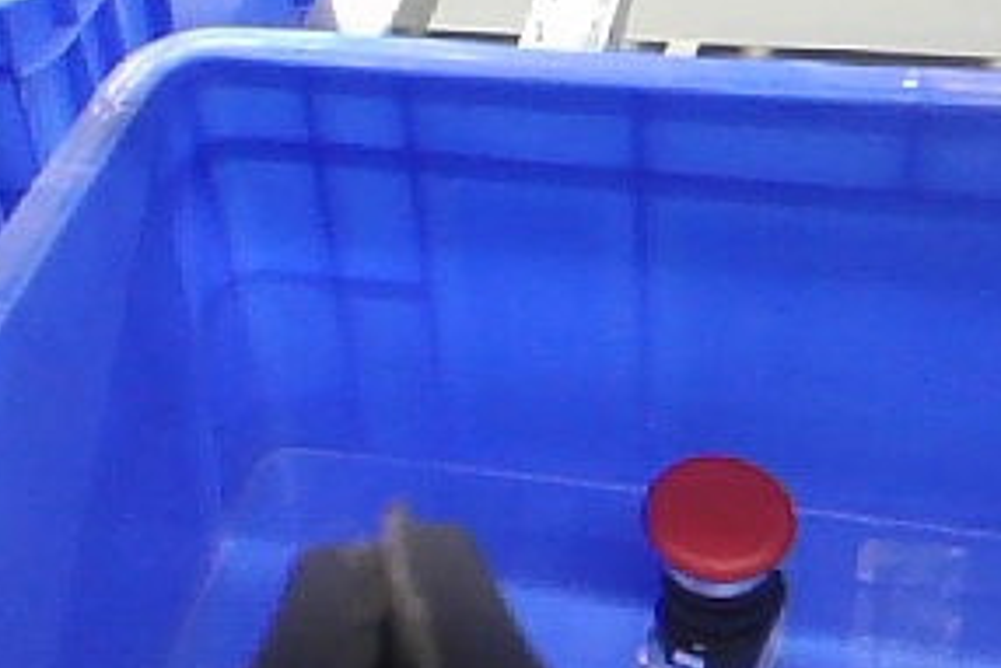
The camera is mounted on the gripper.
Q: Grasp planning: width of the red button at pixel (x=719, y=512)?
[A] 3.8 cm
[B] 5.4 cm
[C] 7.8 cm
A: A
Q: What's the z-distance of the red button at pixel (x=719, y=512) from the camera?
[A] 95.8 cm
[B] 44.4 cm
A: B
